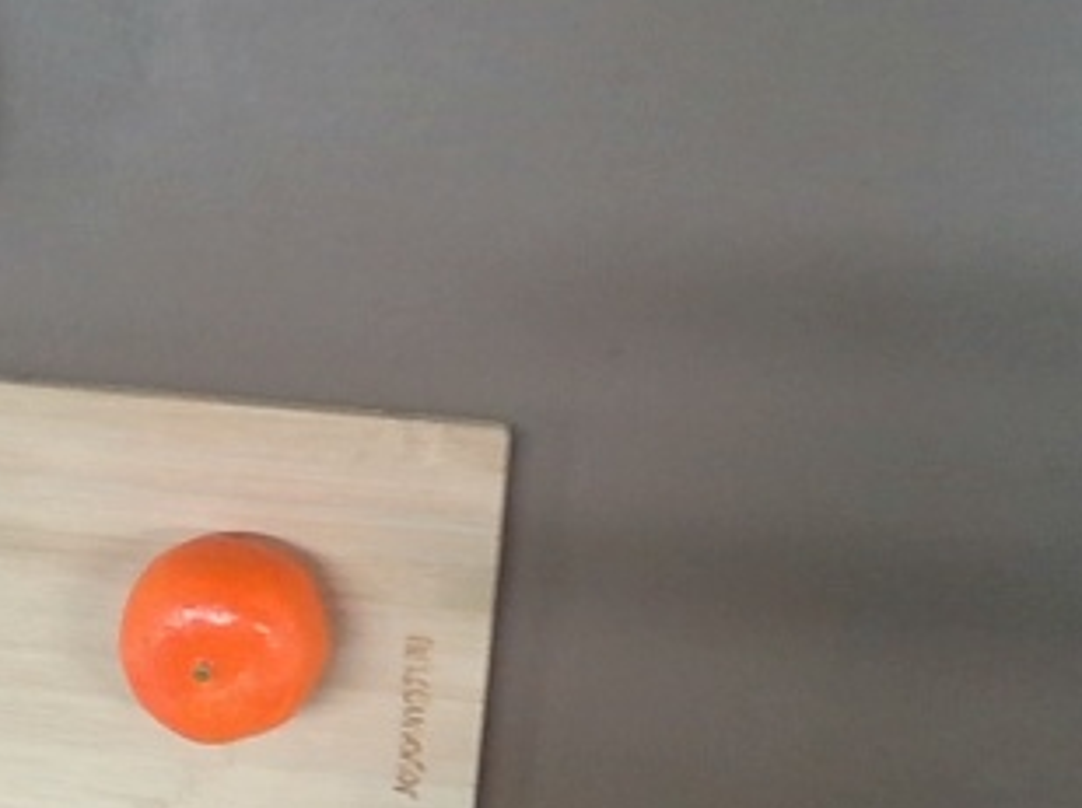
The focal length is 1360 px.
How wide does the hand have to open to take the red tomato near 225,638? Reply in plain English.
Looks like 7.4 centimetres.

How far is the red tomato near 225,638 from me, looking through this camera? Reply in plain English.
About 47.6 centimetres.

